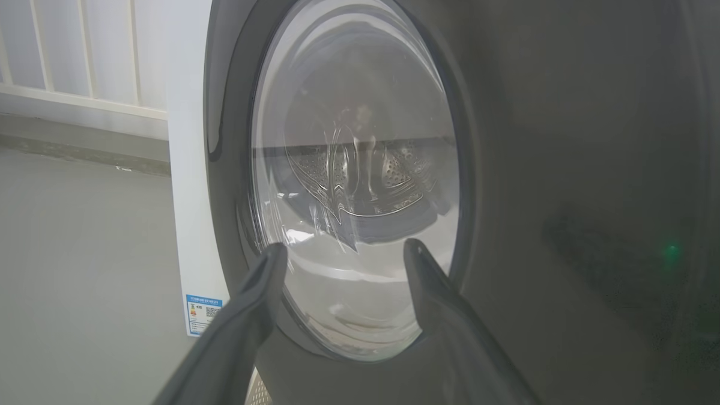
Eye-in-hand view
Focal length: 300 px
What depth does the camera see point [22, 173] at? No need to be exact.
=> about 977 millimetres
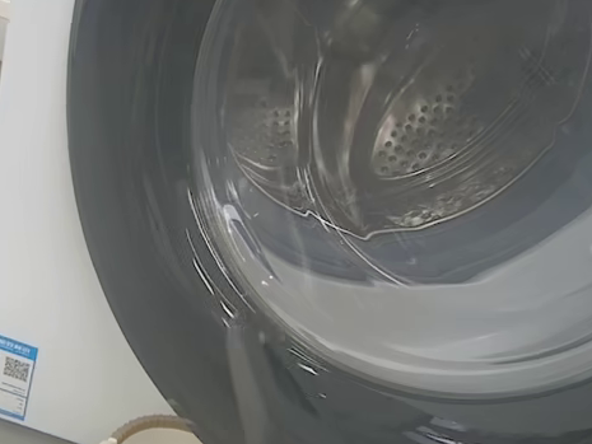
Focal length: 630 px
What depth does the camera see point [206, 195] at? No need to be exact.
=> about 501 millimetres
